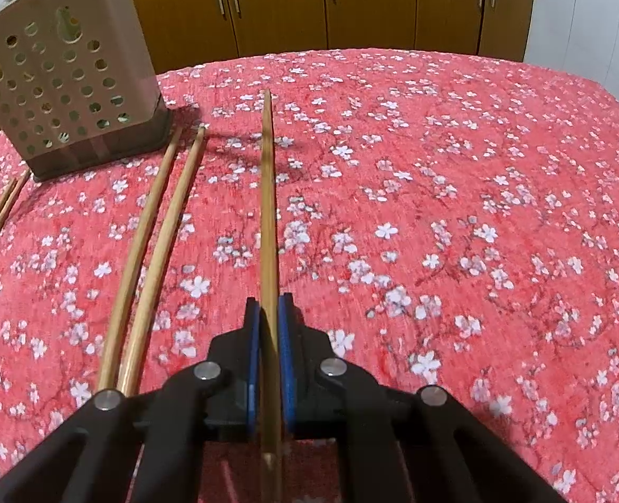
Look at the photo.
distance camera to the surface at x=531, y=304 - 13 cm.
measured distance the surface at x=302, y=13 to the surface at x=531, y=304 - 132 cm.
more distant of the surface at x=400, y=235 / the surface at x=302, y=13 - The surface at x=302, y=13.
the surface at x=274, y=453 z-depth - 10 cm.
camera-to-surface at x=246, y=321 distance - 10 cm.
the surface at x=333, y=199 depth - 17 cm.
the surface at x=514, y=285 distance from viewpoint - 13 cm.
